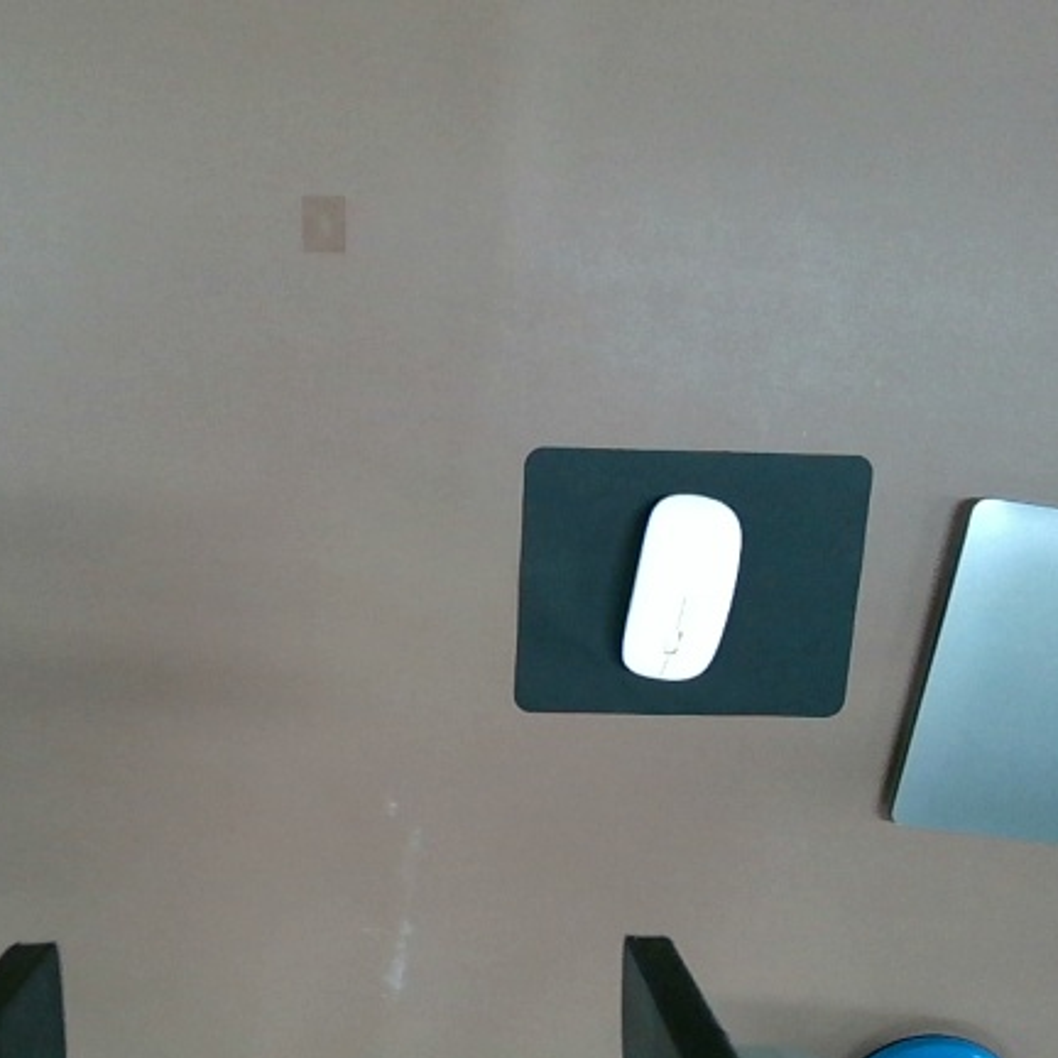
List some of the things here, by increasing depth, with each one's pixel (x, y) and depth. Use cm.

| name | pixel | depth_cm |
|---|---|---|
| white computer mouse | [686, 571] | 55.3 |
| dark mouse pad | [787, 640] | 58.6 |

